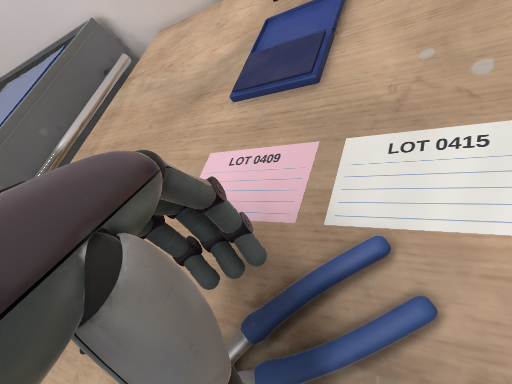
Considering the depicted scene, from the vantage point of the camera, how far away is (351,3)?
0.366 meters

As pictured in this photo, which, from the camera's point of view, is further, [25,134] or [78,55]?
[78,55]

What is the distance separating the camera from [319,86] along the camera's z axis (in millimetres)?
317

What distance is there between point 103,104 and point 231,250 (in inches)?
25.81

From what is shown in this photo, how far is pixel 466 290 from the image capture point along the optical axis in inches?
6.56

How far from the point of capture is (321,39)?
33.5 cm

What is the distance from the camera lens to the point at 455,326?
6.34 inches

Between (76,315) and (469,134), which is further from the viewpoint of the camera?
(469,134)

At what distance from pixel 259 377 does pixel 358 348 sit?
57 millimetres

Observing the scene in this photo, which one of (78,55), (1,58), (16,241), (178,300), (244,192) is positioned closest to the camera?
(16,241)

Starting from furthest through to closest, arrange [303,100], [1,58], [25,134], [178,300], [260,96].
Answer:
[1,58], [25,134], [260,96], [303,100], [178,300]

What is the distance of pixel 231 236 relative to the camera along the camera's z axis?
0.197m

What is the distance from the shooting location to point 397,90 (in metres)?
0.262

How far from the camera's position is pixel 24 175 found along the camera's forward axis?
2.017ft

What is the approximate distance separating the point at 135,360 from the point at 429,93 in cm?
25.2

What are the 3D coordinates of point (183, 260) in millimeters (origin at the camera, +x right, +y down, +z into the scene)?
(-44, 42, 206)

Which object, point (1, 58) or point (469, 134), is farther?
point (1, 58)

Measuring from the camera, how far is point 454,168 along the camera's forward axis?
0.667 ft

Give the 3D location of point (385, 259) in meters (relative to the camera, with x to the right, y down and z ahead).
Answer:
(0.076, 0.039, 0.196)

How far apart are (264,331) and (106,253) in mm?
145

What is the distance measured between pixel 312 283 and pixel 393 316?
0.048 metres

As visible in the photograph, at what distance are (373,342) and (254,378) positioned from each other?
7.0cm

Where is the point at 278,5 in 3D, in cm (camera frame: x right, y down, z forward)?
(3.1, -25.8, 46.3)
